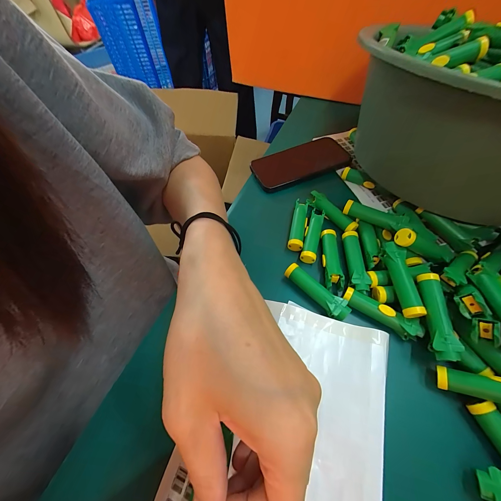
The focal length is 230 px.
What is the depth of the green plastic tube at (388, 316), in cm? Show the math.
Opposite edges: (343, 296), (423, 335)
Physical span parallel to the image plane ≈ 9.5 cm
Span in the image = √((423 - 343)² + (335 - 296)²) = 89 px
Distance = focal length · physical span / span in the image = 230 · 9.5 / 89 = 24.6 cm
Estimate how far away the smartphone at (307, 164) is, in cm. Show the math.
Opposite edges: (255, 178), (343, 148)
Physical span parallel to the image plane ≈ 15.8 cm
Span in the image = √((343 - 255)² + (178 - 148)²) = 93 px
Distance = focal length · physical span / span in the image = 230 · 15.8 / 93 = 39.1 cm
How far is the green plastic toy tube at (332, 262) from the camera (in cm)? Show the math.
Opposite edges: (330, 228), (339, 294)
Physical span parallel to the image plane ≈ 8.2 cm
Span in the image = √((339 - 330)² + (294 - 228)²) = 67 px
Distance = focal length · physical span / span in the image = 230 · 8.2 / 67 = 28.1 cm
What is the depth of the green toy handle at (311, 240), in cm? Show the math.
Opposite edges: (319, 211), (306, 263)
Physical span parallel to the image plane ≈ 7.1 cm
Span in the image = √((319 - 306)² + (263 - 211)²) = 54 px
Distance = focal length · physical span / span in the image = 230 · 7.1 / 54 = 30.2 cm
